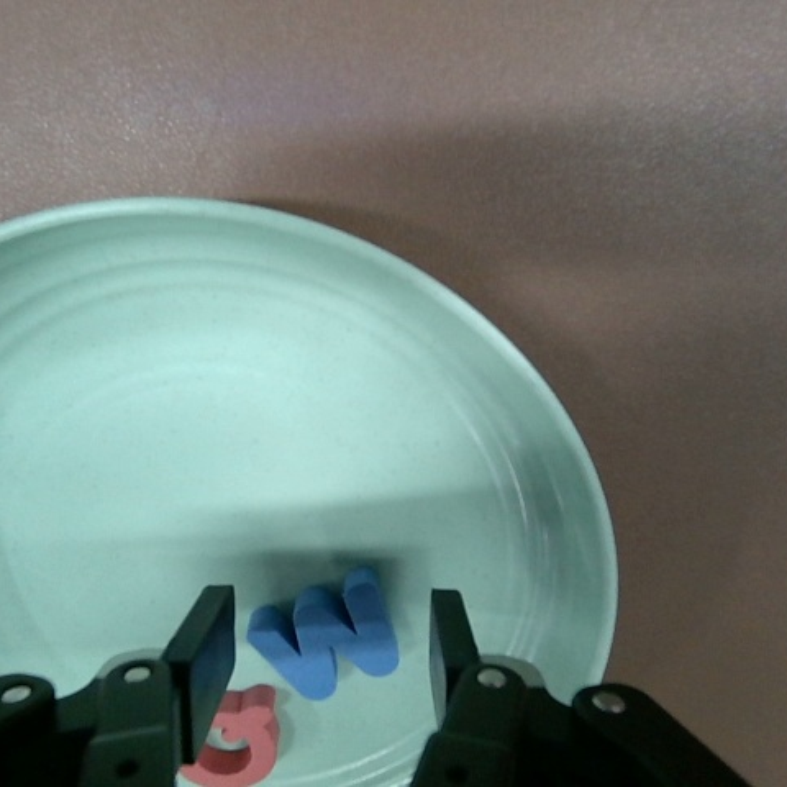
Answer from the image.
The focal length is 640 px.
Q1. Starting from the centre of the picture, which direction leads away from the mint green plate at <171, 377>, right or left?
A1. right

Q2. Would the mint green plate at <171, 377> be left of centre in a horizontally flipped copy of this image?
A2. no

